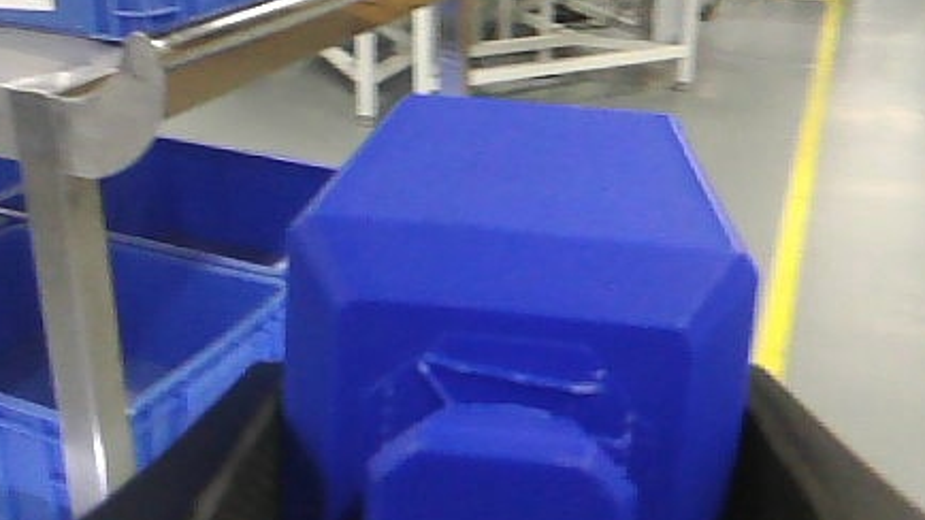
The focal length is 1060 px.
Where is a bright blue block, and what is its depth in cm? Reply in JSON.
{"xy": [523, 284], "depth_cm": 10.1}
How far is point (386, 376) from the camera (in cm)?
10.0
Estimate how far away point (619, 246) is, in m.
0.106
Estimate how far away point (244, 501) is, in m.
0.093
